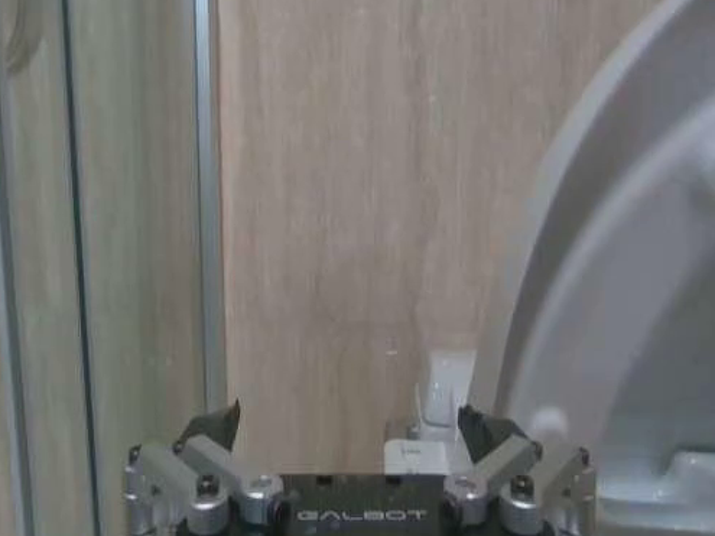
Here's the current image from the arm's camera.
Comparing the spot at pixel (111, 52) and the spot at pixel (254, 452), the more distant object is the spot at pixel (254, 452).
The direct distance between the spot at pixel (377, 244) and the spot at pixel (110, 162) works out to 49.4cm.
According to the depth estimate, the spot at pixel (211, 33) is 80.1cm from the camera.
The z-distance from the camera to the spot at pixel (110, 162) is 81.7cm.
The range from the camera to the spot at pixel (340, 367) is 89.6cm.
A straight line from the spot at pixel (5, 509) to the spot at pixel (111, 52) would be 72.7cm long.
